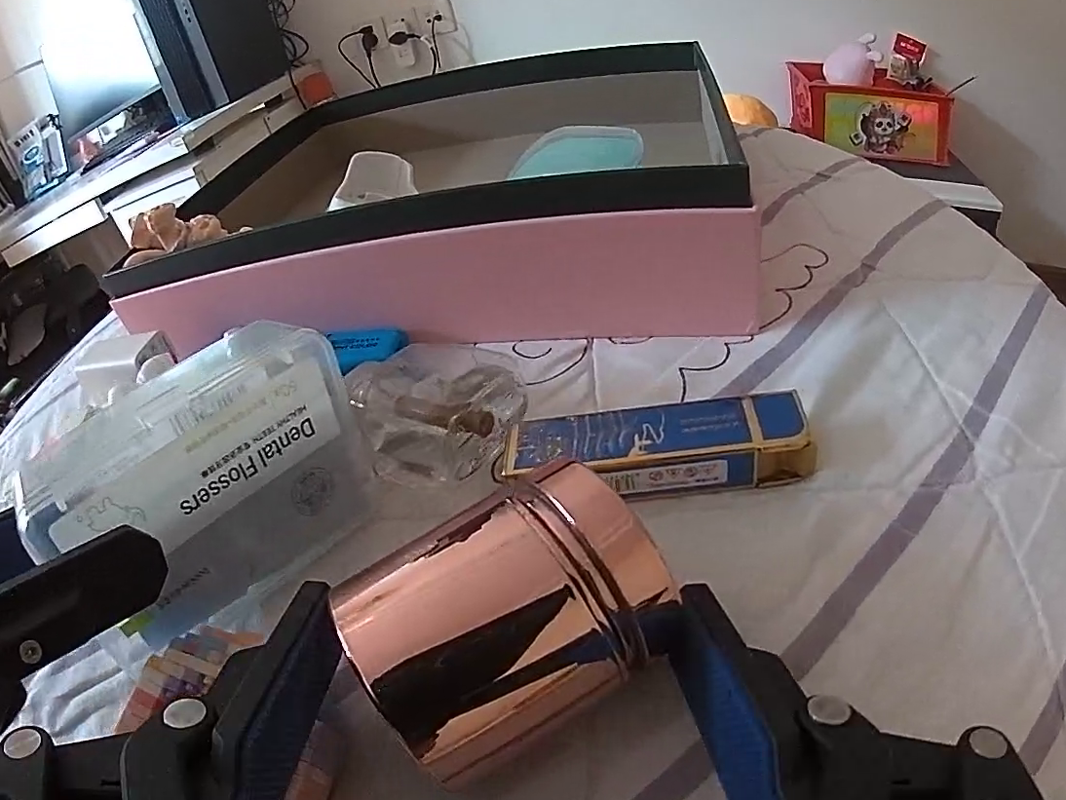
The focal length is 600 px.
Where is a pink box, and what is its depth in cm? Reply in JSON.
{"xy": [623, 274], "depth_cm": 18.1}
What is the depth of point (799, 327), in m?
0.179
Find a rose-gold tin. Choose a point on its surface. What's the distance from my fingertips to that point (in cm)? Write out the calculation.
Where the fingertips would meet: pixel (506, 608), depth ≈ 12.9 cm
Rose-gold tin: pixel (493, 626), depth ≈ 9.4 cm
Ahead = object depth − fingertip depth = 9.4 − 12.9 = -3.5 cm
Right of the fingertips ≈ -0.2 cm
Down from the fingertips ≈ -0.7 cm
Straight-line distance = √(ahead² + right² + down²) = √((-3.5)² + (-0.2)² + (-0.7)²) = 3.6 cm
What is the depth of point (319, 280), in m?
0.208
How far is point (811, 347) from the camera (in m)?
0.171
